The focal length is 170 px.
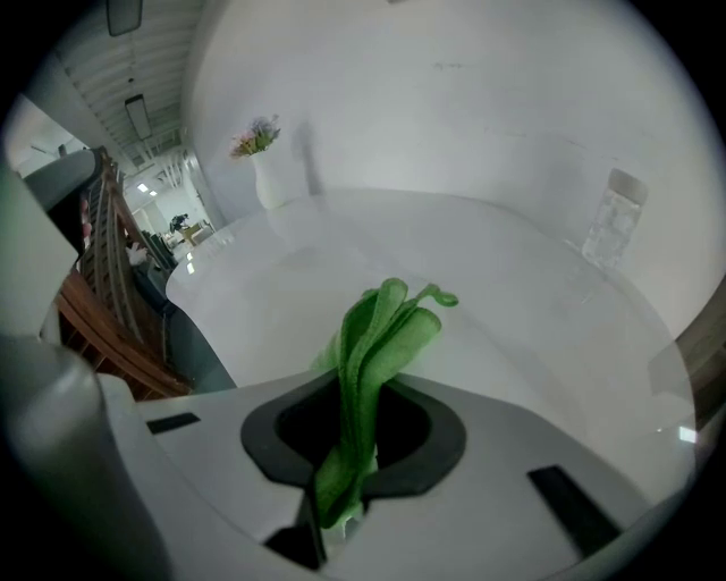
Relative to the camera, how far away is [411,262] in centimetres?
21.5

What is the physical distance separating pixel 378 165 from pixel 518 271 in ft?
1.521

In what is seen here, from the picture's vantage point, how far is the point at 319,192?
66.8 centimetres

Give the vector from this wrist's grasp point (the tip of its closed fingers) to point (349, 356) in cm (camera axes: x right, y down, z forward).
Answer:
(0.1, -1.3, -1.5)

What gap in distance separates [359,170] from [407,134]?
0.650ft

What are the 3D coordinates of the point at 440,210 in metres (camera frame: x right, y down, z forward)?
(0.167, -0.157, 0.320)

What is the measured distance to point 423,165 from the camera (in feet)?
1.222

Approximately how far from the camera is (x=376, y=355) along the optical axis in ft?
0.292

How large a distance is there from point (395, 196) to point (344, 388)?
45.1 centimetres

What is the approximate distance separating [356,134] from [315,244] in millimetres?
407

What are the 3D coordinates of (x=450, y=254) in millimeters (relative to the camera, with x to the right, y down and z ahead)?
(122, -42, 213)

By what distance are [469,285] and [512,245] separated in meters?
0.131

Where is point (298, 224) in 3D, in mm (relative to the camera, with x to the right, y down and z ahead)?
(-147, -149, 387)

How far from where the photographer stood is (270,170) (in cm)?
48.8

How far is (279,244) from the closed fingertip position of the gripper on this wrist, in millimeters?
303

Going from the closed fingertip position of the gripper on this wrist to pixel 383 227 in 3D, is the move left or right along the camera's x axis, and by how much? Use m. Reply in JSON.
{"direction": "right", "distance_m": 0.050}

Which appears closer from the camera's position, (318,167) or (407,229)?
(407,229)

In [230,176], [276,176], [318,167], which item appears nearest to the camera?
[276,176]

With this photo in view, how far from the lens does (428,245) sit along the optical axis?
23.6 cm

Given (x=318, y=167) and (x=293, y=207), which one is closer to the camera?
(x=293, y=207)

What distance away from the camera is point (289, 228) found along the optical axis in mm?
378

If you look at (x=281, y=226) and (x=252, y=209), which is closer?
(x=281, y=226)

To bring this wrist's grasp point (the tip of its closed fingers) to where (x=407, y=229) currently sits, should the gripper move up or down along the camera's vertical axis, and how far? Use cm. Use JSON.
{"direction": "up", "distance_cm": 14.9}

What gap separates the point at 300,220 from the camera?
403 millimetres

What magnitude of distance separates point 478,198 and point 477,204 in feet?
0.123

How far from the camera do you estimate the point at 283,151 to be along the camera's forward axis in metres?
0.632

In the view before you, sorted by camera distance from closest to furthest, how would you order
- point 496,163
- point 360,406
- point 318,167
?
1. point 360,406
2. point 496,163
3. point 318,167
